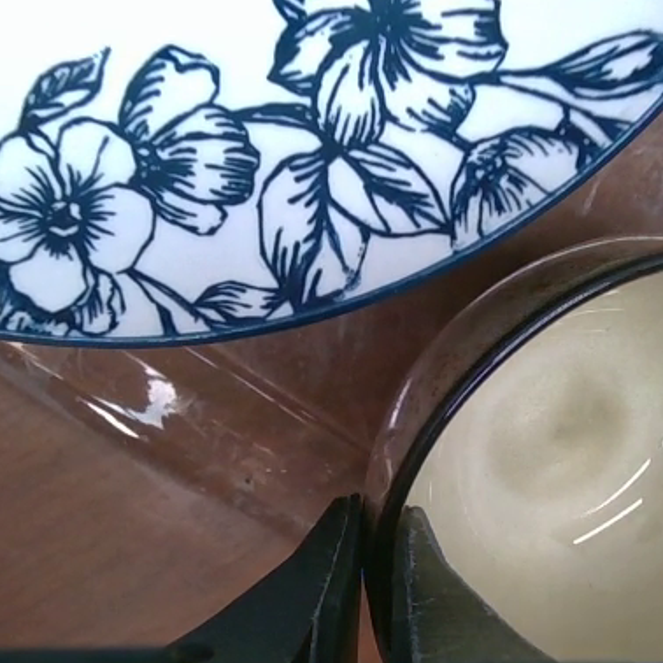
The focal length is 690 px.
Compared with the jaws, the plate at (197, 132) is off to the left.
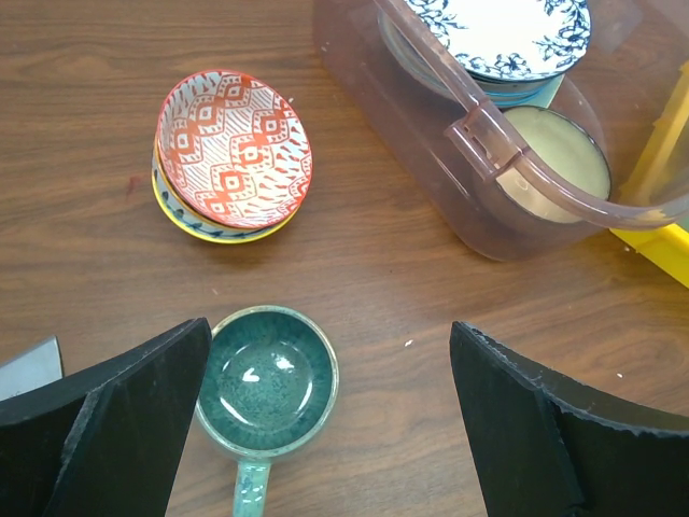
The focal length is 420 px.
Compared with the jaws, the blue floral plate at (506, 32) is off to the right.
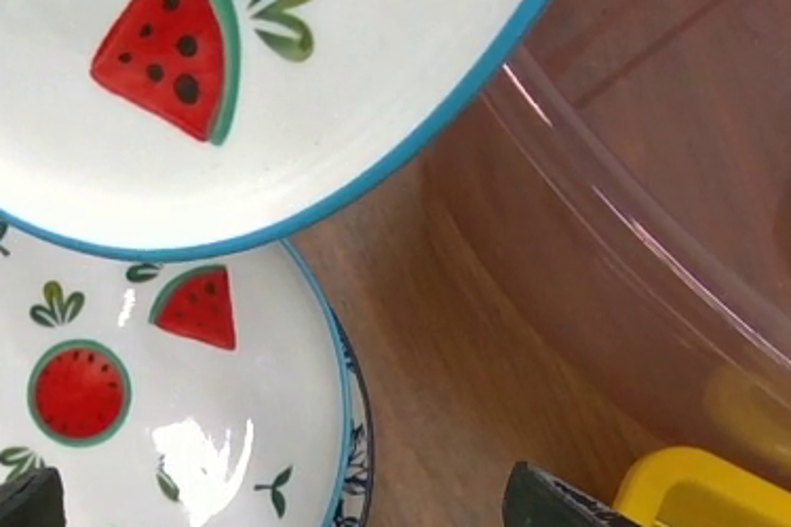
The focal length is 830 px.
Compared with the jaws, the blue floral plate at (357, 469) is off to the right.
